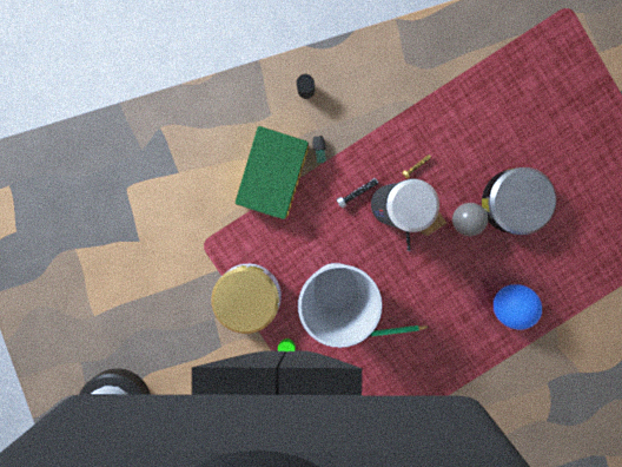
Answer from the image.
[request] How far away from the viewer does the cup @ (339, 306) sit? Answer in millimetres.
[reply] 544 millimetres
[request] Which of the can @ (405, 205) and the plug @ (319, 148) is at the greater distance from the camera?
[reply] the plug
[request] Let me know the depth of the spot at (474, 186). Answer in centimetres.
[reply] 53.2 centimetres
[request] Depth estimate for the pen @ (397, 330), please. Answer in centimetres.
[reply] 54.2 centimetres
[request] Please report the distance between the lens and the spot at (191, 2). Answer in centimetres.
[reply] 136.3 centimetres
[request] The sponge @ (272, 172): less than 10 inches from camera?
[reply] nope
